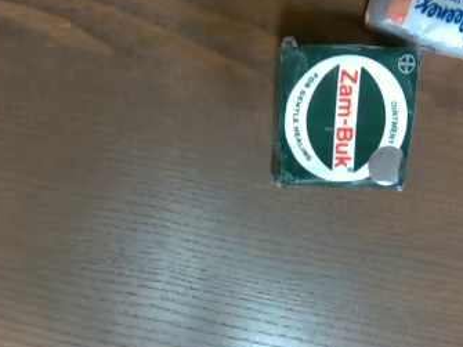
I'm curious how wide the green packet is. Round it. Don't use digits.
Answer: six centimetres
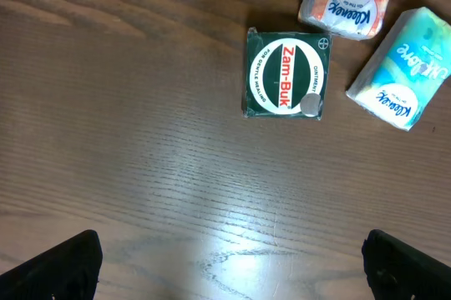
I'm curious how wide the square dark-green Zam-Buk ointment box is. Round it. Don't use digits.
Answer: six centimetres
